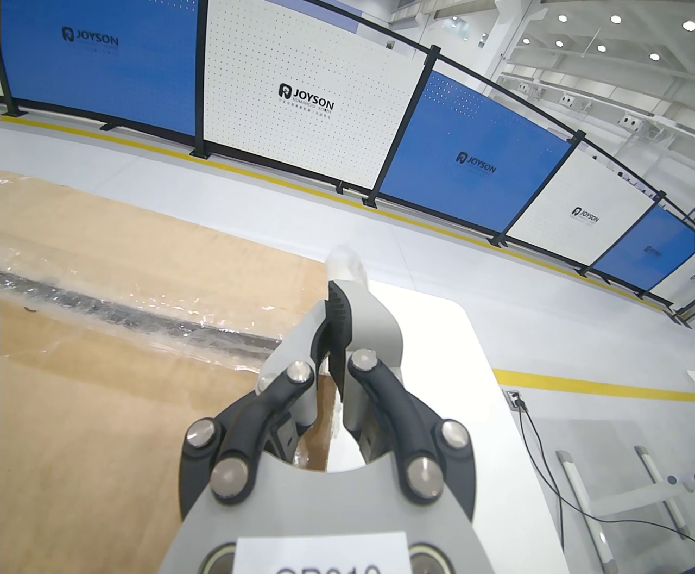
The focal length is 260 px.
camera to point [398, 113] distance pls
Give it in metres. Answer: 2.000
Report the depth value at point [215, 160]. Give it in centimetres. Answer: 206.9
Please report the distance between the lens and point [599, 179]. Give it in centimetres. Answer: 239.3
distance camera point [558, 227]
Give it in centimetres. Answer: 277.8
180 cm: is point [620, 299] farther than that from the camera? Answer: yes
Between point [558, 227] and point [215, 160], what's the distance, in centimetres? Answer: 354.3
